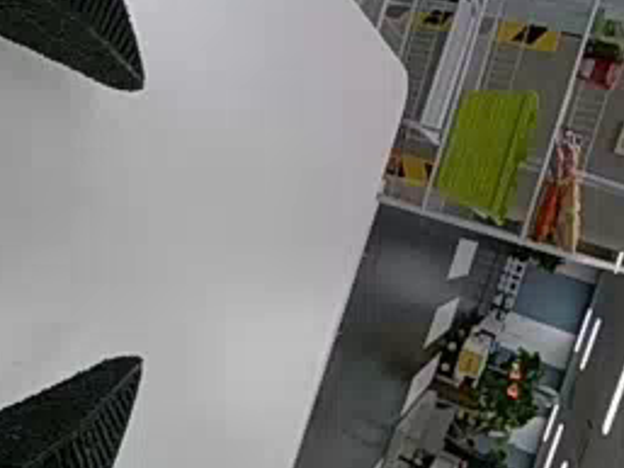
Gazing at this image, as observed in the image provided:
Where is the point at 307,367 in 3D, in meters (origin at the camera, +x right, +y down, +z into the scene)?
(-0.004, 0.131, 0.521)

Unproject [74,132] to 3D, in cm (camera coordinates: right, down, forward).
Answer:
(-9.1, -3.9, 20.8)

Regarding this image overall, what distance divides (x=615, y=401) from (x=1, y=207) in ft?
27.366

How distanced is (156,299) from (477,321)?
1011.3cm

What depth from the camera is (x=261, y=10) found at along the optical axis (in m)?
0.282

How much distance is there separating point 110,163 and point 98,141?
0.46 inches

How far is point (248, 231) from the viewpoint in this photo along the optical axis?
345mm

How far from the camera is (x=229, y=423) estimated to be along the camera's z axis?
16.14 inches

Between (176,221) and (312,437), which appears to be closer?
(176,221)

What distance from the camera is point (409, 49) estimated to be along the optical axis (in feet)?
6.886

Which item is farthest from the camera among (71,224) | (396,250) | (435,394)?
(435,394)

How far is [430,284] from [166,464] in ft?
17.930

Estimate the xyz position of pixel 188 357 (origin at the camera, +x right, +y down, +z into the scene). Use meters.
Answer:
(-0.075, 0.076, 0.330)

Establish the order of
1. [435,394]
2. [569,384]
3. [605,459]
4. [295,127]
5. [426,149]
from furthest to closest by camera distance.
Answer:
[569,384]
[435,394]
[605,459]
[426,149]
[295,127]

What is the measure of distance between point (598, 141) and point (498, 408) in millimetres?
7386

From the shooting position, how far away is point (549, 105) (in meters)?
1.956

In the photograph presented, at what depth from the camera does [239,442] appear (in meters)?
0.437

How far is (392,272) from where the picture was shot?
13.322 feet

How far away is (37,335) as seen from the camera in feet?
0.739

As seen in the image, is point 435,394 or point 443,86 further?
point 435,394

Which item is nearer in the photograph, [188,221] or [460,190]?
[188,221]

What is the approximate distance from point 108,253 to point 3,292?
0.048m

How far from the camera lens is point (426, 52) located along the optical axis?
6.789 feet
